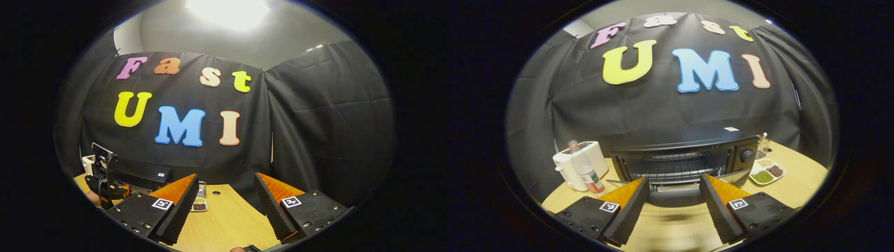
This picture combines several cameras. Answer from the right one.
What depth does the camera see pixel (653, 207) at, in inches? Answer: 9.5 in
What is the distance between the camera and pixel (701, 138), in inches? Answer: 10.2 in
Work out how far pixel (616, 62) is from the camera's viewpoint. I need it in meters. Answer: 0.499 m
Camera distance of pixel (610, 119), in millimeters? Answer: 550 mm
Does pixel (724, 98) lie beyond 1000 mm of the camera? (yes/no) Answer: No
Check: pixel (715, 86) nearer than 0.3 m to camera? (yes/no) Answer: No
